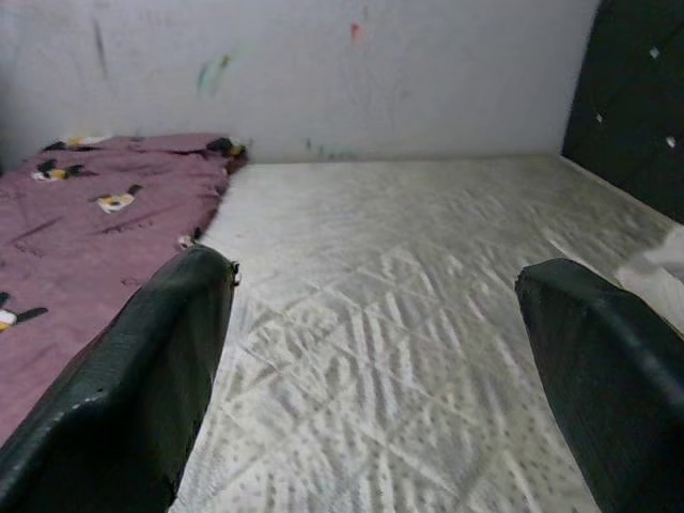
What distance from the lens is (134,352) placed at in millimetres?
60

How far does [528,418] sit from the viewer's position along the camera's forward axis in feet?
1.748

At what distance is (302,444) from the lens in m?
0.501

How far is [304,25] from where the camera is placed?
1206 millimetres

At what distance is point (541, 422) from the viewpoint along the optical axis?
52.8 cm

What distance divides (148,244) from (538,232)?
829 mm

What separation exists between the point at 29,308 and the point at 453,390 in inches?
26.29

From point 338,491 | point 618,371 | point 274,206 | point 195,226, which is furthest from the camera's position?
point 274,206

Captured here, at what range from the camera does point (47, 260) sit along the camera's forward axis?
819mm

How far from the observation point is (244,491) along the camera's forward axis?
454 millimetres

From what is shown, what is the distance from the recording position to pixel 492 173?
1.277 metres

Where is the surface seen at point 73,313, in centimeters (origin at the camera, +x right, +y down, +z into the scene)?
(-42.2, 9.5, 67.7)

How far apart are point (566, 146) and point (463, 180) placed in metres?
0.412

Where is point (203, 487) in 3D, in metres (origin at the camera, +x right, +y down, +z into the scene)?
(-0.147, 0.248, 0.457)

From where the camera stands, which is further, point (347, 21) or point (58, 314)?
point (347, 21)

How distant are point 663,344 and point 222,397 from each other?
1.851 ft

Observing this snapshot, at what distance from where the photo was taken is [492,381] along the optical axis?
1.921ft

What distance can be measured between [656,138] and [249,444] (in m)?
1.131

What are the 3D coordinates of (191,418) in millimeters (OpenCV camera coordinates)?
(-27, 30, 78)

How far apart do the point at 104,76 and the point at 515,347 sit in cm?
128.1

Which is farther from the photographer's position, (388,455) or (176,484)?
(388,455)

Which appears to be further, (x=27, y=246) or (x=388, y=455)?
(x=27, y=246)

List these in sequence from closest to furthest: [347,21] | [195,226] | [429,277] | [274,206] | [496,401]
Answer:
[496,401], [429,277], [195,226], [274,206], [347,21]
